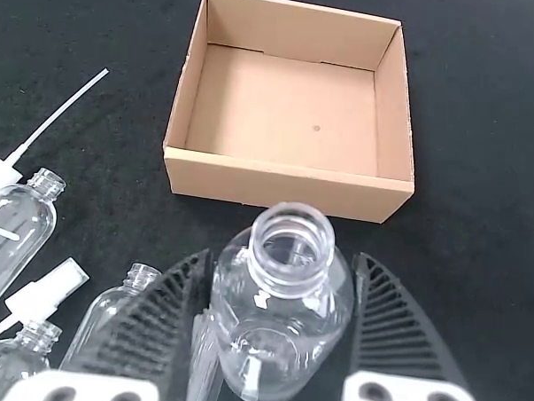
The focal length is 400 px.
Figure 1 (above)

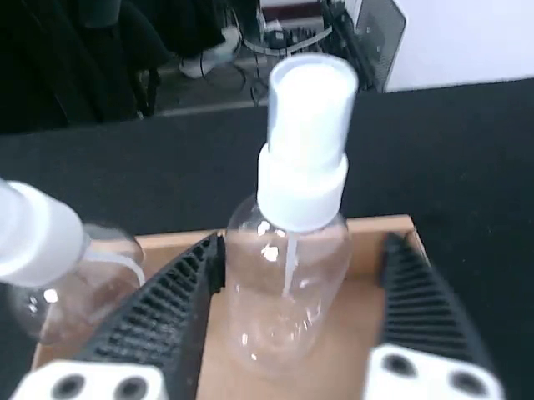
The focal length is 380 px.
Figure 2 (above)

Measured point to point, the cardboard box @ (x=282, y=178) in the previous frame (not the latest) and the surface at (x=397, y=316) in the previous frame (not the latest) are 5.6 inches apart.
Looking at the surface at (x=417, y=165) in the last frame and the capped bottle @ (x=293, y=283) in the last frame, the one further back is the surface at (x=417, y=165) in the last frame.
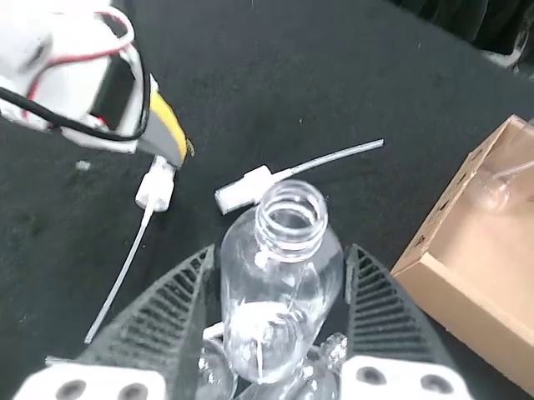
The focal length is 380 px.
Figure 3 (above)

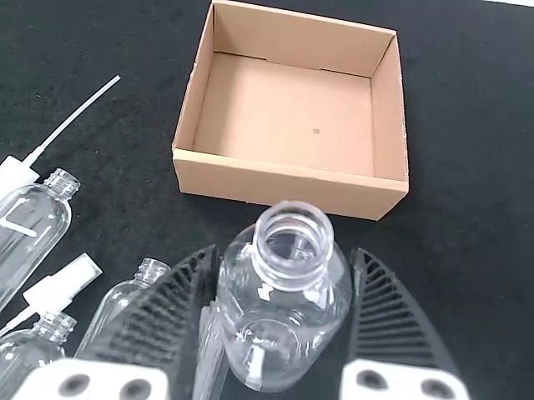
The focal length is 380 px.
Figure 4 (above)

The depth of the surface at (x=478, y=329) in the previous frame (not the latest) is 9.1 inches.
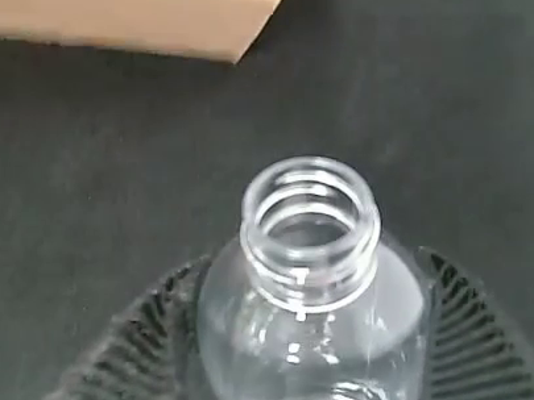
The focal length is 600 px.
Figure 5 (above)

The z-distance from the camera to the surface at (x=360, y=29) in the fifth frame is 8.2 inches.
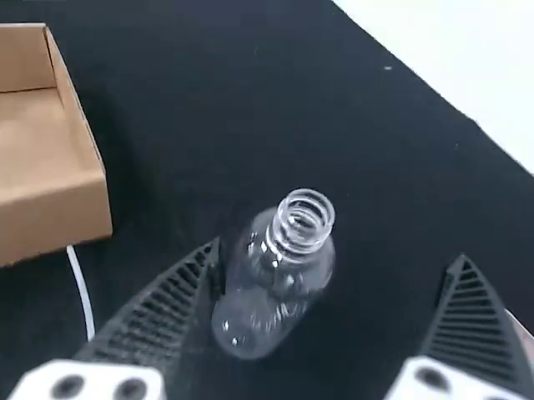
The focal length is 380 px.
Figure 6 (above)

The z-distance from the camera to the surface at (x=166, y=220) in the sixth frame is 9.2 inches.
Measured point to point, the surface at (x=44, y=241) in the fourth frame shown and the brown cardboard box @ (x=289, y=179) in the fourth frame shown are 6.3 inches apart.
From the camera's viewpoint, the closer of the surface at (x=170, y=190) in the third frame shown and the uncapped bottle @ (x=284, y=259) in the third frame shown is the uncapped bottle @ (x=284, y=259) in the third frame shown.
